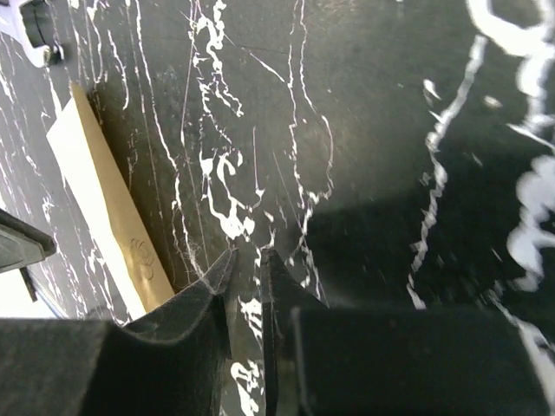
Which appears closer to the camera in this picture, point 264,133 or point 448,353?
point 448,353

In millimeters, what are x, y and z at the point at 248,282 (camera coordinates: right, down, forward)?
(-15, 37, 186)

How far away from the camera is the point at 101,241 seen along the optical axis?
31.4 cm

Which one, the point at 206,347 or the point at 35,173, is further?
the point at 35,173

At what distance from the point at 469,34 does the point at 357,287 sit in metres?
0.09

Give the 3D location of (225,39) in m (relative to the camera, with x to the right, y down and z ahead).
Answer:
(-0.019, -0.061, 0.136)

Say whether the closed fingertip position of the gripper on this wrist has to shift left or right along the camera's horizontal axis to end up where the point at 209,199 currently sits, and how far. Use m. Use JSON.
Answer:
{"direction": "left", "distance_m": 0.021}

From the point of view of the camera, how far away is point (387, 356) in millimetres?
31

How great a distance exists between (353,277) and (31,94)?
12.15 inches

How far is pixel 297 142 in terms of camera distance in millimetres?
132

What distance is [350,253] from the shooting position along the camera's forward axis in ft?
0.44

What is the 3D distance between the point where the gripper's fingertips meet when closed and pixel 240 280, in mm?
45

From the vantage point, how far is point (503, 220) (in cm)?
9.6

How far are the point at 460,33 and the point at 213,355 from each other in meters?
0.10

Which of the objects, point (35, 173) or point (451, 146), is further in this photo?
point (35, 173)

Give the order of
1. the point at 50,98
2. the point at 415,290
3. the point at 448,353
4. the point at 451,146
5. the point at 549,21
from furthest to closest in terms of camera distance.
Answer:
1. the point at 50,98
2. the point at 415,290
3. the point at 451,146
4. the point at 549,21
5. the point at 448,353

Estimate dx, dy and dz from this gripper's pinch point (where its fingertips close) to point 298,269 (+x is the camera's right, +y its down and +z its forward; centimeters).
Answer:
(2.0, 0.7, 0.7)

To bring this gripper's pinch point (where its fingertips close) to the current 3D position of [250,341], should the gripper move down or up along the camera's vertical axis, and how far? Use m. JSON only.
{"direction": "down", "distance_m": 0.054}

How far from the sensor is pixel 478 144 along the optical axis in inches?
3.68

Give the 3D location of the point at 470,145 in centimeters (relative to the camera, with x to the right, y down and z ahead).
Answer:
(4.8, -1.6, 9.5)

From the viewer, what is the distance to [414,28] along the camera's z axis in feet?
0.30

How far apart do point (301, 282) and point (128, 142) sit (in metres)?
0.13

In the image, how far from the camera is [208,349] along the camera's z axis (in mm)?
87

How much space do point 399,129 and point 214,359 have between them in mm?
79

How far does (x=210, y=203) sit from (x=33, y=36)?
0.18 metres

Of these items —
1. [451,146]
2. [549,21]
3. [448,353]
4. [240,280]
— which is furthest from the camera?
[240,280]

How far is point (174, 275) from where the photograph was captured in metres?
0.24
